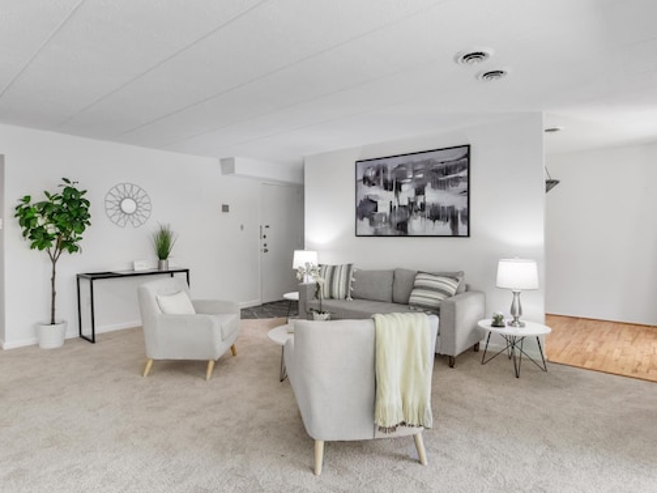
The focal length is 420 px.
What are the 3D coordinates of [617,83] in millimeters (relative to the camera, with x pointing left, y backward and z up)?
(-2114, -3176, 1201)

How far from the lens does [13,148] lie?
170 inches

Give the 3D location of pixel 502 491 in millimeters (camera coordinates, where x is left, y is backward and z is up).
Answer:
(-811, -2054, -1142)

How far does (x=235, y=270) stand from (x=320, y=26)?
15.7ft

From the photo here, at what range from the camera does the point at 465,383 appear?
136 inches

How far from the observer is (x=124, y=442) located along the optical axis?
242 cm

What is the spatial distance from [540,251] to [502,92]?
1.60 m

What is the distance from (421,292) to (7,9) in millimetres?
3792

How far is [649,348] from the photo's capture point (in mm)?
4531

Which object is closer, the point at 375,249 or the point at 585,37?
the point at 585,37

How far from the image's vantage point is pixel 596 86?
3.25 meters

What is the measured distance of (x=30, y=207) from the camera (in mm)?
4157

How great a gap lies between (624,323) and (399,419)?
4884 millimetres

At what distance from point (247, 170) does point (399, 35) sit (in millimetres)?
4162

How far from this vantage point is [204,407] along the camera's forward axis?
290 cm

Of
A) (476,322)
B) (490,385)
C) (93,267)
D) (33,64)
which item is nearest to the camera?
(33,64)

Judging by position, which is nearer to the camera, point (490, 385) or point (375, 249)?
point (490, 385)

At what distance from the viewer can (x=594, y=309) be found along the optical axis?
19.1 feet

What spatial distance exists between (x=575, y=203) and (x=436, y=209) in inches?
94.6

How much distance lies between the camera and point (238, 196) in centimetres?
658

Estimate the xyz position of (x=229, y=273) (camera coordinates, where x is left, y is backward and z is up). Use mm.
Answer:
(1525, -6458, -416)

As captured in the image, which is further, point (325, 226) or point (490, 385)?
point (325, 226)

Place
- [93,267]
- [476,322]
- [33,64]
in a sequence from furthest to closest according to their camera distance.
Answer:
[93,267], [476,322], [33,64]
